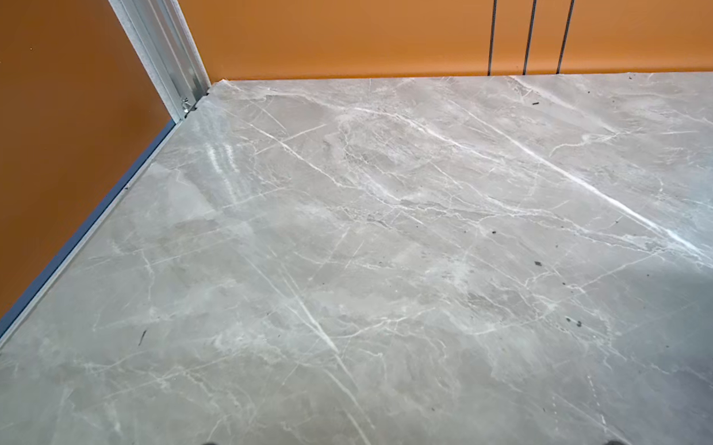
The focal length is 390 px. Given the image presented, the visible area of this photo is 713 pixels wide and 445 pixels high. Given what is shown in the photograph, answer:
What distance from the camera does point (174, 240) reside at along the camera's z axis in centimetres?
28.8

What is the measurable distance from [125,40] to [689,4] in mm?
549

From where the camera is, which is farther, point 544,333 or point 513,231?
point 513,231

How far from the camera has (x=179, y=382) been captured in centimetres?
21.0

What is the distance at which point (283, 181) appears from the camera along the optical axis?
1.029 ft

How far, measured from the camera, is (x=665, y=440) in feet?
0.464

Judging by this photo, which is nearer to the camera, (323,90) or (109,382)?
(109,382)

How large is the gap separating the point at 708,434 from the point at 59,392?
310 millimetres

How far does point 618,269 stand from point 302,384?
0.609 feet

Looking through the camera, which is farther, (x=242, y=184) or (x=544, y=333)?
(x=242, y=184)

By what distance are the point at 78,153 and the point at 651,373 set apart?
0.456m

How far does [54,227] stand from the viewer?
0.362 meters

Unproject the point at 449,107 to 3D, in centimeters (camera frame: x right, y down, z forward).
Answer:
(8.8, -9.9, 35.2)

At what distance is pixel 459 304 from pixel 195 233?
18.9cm

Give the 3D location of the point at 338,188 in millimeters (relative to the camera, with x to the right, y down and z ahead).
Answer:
(-11, -23, 298)

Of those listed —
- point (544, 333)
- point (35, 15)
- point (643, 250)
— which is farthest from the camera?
point (35, 15)

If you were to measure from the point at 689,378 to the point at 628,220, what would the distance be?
0.328 ft

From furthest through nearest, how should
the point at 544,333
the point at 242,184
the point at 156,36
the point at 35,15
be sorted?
the point at 156,36
the point at 35,15
the point at 242,184
the point at 544,333

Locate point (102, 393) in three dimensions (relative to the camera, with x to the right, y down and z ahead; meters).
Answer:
(-0.127, 0.082, 0.215)

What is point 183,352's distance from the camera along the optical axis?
0.730ft

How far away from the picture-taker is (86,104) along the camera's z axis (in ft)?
1.291

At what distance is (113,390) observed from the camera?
21.5 centimetres

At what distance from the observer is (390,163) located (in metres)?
0.308
